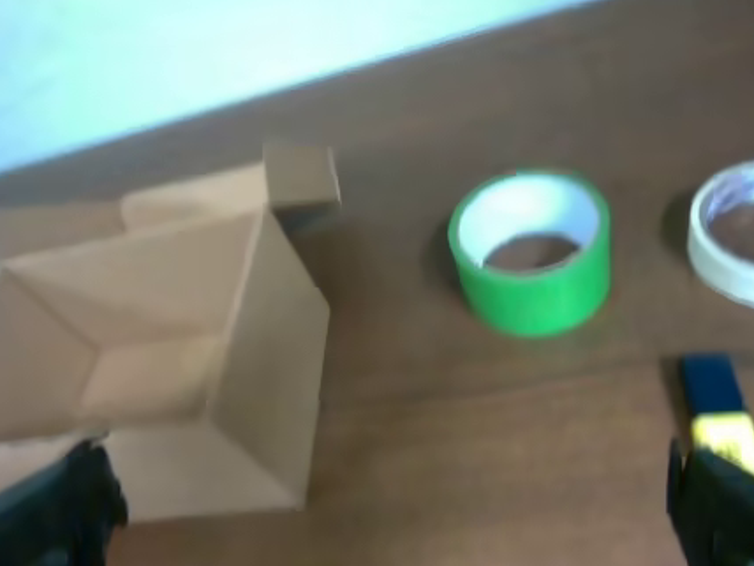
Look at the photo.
[request] From the fingertips, how far forward (along the gripper axis) is the green tape roll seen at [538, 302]?
[reply] Roughly 20.3cm
[request] How far do the fingertips need to slide left or right to match up with the cardboard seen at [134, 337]?
[reply] Left 19.5cm
[request] Camera view: the green tape roll left or right of the gripper?
[reply] Right
[request] Camera-to-cardboard range?
[reply] Roughly 41.8cm
